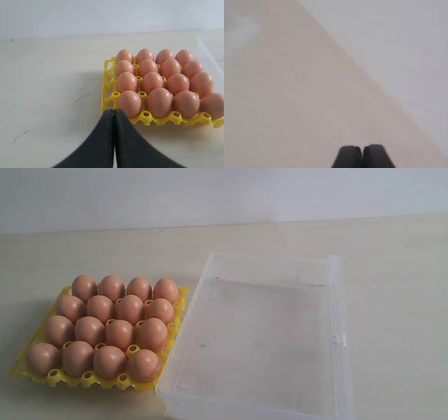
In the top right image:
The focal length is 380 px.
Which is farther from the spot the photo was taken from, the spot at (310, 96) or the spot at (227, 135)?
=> the spot at (310, 96)
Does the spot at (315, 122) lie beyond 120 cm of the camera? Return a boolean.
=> false
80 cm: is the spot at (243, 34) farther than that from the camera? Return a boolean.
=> false
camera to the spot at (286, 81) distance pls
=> 52.0 cm
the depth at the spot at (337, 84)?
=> 60.9 cm
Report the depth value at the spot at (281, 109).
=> 48.2 cm
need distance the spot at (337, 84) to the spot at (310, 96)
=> 7.9 cm
